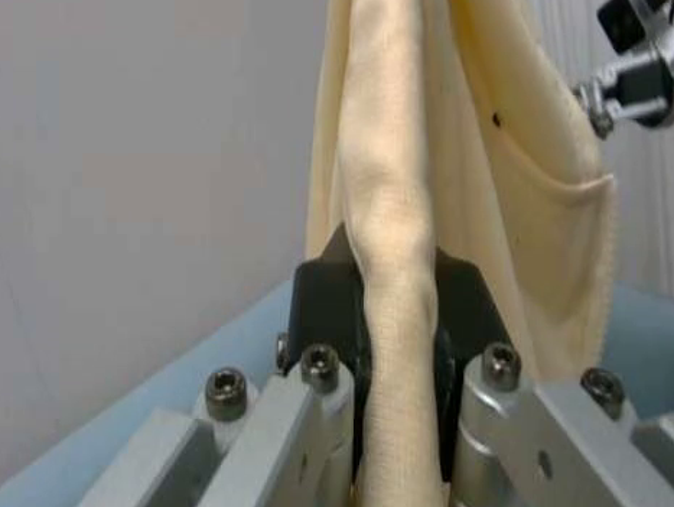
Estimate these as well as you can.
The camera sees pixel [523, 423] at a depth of 0.084 m.
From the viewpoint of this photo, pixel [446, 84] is 0.160 m away.
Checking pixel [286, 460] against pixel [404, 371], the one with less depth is pixel [286, 460].
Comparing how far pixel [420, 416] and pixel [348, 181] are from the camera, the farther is pixel [348, 181].
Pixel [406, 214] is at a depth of 0.118 m.
